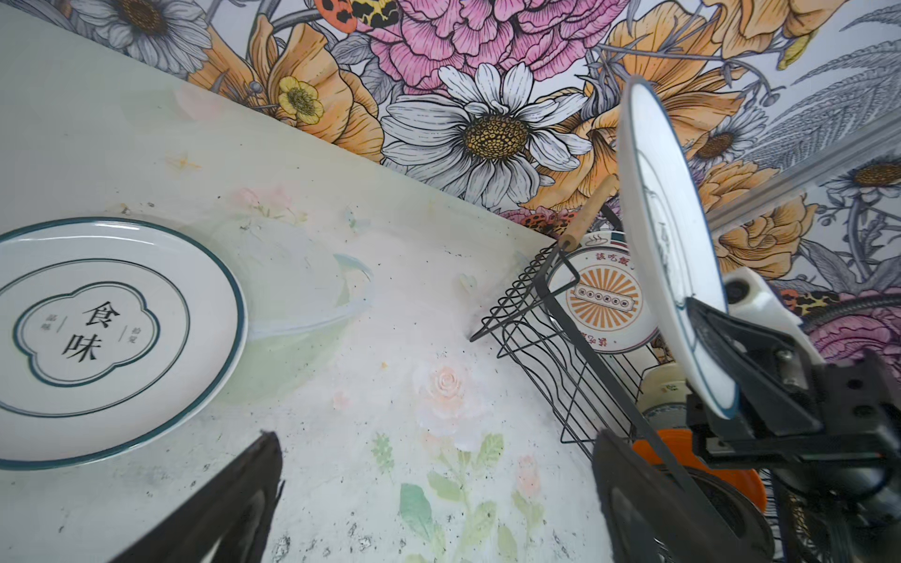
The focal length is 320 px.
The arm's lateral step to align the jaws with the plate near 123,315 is 25 cm left.
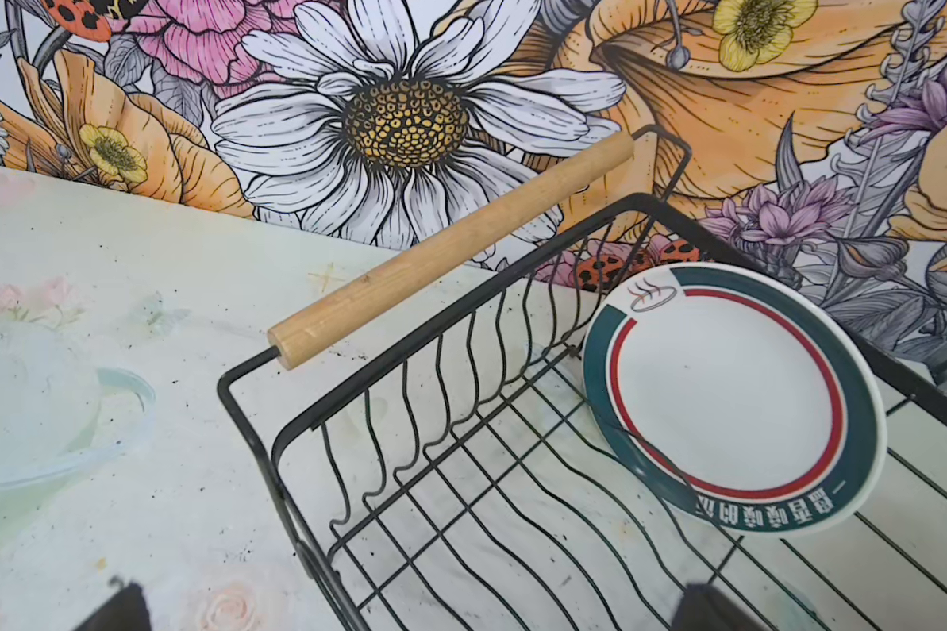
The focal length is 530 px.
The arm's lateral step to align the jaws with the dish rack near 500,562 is 6 cm right.
